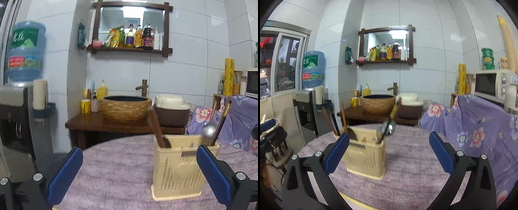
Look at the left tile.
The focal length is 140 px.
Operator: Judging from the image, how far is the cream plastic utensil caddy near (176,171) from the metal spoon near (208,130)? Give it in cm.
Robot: About 12.7 centimeters.
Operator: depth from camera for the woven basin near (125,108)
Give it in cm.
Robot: 87.5 centimeters.
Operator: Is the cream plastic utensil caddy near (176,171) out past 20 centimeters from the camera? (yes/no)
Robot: yes
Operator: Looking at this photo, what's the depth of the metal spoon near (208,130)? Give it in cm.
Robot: Maybe 30.2 centimeters.
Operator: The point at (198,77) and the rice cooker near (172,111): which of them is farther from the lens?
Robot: The point at (198,77) is the more distant one.
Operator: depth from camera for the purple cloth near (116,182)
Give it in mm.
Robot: I'd say 358 millimeters.
